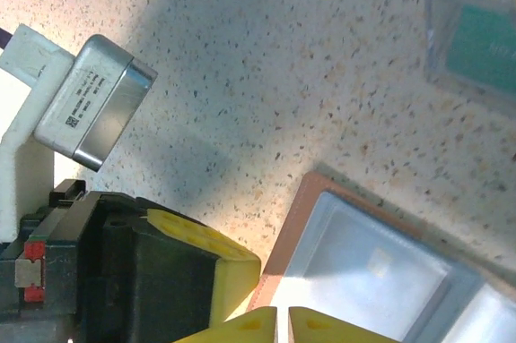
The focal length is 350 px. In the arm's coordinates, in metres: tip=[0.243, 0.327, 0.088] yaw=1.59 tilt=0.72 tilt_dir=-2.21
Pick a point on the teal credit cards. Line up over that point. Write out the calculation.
Teal credit cards: pixel (502, 40)
Where the gripper would land: (372, 270)
Error right in the picture ≈ 0.046 m
Error up in the picture ≈ 0.081 m
Picture right, in the arm's axes = (cos(yaw), sin(yaw)) = (cos(1.59), sin(1.59)) = (-0.019, 1.000)
Picture up, in the arm's axes = (-sin(yaw), cos(yaw)) = (-1.000, -0.019)
Move = error right × picture right + error up × picture up = 0.046 × (-0.019, 1.000) + 0.081 × (-1.000, -0.019) = (-0.082, 0.044) m
Target = tip + move = (0.243, 0.327) + (-0.082, 0.044) = (0.161, 0.371) m
Length of the move = √((-0.082)² + 0.044²) = 0.093 m
Lined up already (within 0.02 m)? 0.093 ≥ 0.02, so no
